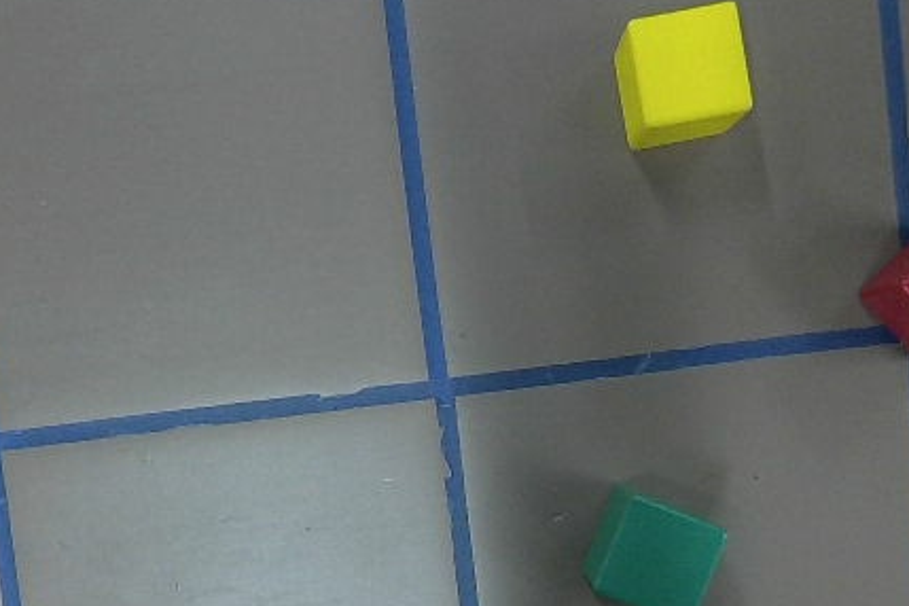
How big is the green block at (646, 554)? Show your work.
Real span: about 5.5 cm
Opposite edges: (598, 535), (710, 580)
Apparent span = sqrt((710 - 598)^2 + (580 - 535)^2) = 121 px
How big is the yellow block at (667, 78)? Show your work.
Real span: about 5.8 cm
Opposite edges: (620, 88), (747, 63)
Apparent span = sqrt((747 - 620)^2 + (88 - 63)^2) = 129 px
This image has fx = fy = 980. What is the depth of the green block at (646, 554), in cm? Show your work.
Distance = focal length * real span / apparent span = 980 * 5.5 / 121 = 44.5 cm
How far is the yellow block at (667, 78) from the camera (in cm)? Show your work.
Distance = focal length * real span / apparent span = 980 * 5.8 / 129 = 44.1 cm
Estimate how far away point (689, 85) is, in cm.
44.3
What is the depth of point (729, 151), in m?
0.49
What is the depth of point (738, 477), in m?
0.50
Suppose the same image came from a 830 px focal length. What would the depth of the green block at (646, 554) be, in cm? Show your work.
Distance = focal length * real span / apparent span = 830 * 5.5 / 121 = 37.7 cm
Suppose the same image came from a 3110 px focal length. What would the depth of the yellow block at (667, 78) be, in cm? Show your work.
Distance = focal length * real span / apparent span = 3110 * 5.8 / 129 = 139.8 cm
